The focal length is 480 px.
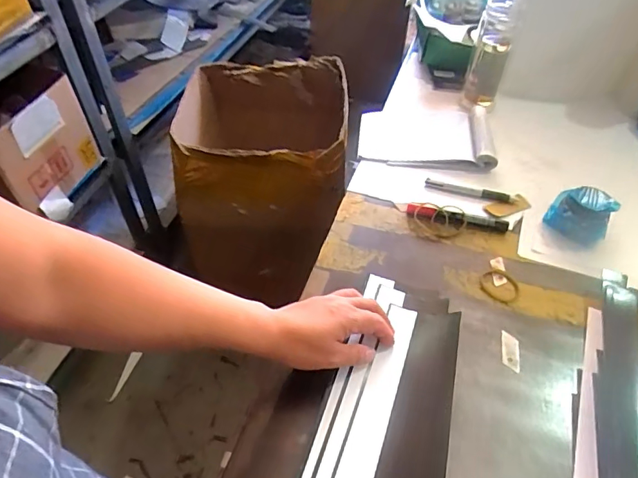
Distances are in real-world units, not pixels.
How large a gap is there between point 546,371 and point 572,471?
10.5cm

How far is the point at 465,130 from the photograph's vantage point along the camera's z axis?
2.700 feet

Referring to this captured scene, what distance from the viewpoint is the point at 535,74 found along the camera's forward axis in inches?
33.12

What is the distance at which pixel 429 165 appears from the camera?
76.5 centimetres

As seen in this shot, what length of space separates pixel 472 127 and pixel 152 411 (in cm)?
104.0

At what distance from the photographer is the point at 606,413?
449mm

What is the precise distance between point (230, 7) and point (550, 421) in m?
1.203

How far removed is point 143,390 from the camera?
1257 mm

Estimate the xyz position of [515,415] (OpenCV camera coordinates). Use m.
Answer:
(0.199, 0.180, 0.472)

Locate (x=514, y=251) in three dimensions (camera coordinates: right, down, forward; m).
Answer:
(0.258, 0.018, 0.628)

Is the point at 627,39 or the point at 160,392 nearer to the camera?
the point at 627,39

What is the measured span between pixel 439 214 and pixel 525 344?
0.714 feet

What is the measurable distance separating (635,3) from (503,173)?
345mm

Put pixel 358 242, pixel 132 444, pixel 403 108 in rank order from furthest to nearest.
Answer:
1. pixel 132 444
2. pixel 403 108
3. pixel 358 242

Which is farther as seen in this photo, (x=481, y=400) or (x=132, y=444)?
(x=132, y=444)

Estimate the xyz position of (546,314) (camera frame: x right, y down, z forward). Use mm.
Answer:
(268, 89, 556)

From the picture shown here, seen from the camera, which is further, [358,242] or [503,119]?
[503,119]

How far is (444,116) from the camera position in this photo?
34.40 inches

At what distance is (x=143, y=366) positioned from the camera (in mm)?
1273

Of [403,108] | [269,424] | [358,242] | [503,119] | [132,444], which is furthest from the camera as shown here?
[132,444]

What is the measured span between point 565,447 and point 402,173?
44.4 centimetres

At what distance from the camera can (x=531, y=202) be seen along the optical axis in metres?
0.698

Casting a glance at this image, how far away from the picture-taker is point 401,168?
759 mm
